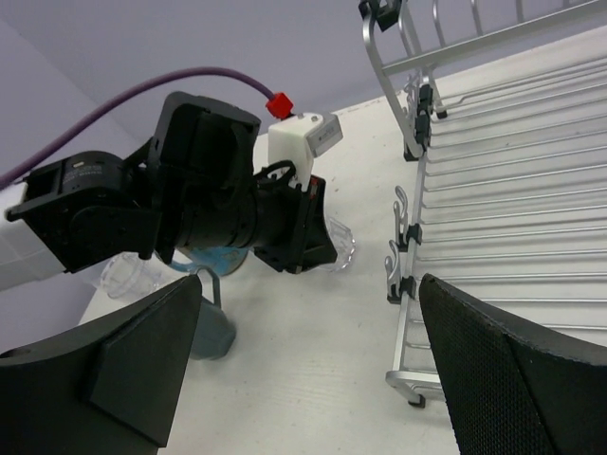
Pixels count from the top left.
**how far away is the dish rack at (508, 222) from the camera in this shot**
~42.2cm

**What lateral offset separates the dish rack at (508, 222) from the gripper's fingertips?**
right 22.6cm

